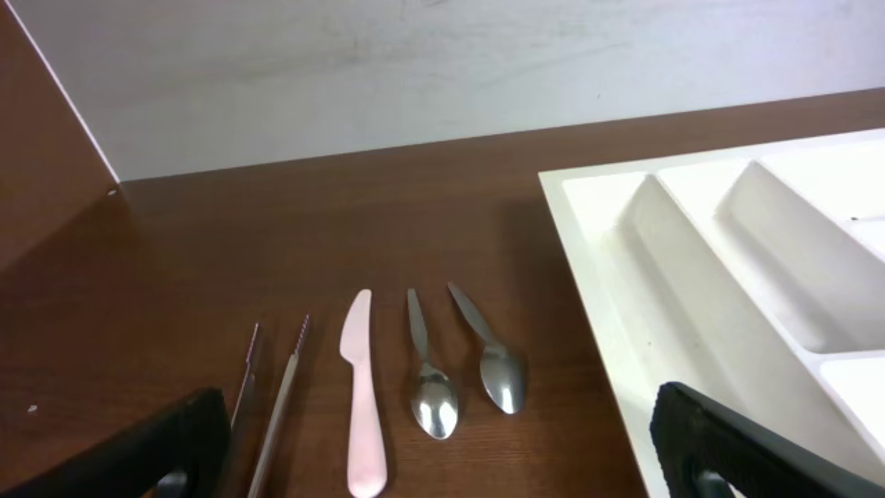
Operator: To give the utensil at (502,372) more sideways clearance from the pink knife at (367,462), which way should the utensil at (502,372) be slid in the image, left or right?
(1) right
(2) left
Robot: (1)
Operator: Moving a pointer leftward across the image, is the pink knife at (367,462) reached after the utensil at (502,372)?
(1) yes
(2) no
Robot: (1)
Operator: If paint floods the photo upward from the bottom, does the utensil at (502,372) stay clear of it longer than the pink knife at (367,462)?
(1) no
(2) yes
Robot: (2)
